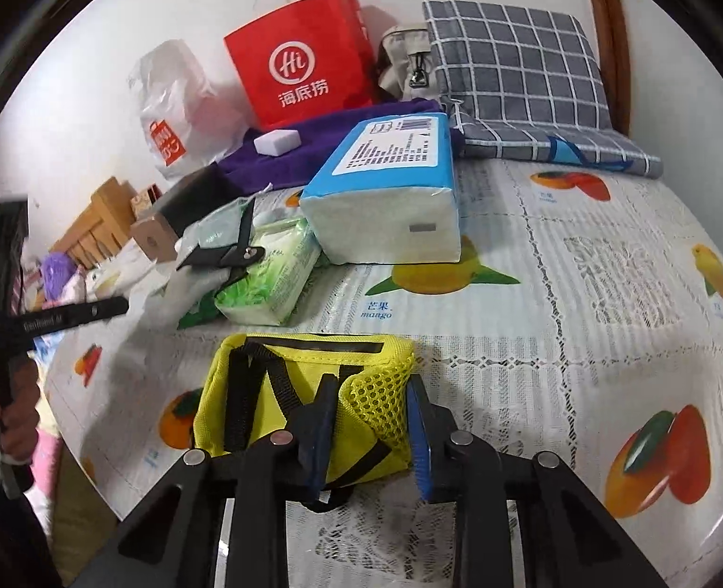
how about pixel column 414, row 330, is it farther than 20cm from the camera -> no
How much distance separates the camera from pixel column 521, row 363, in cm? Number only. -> 11.7
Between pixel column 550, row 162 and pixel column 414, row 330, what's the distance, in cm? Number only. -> 25.1
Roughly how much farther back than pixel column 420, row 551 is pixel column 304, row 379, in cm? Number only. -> 5.2
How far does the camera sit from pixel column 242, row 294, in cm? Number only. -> 16.7
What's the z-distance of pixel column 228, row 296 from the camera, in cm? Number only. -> 17.3
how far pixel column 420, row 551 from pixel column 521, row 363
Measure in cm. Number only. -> 9.3
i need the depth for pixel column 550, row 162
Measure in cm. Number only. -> 23.5
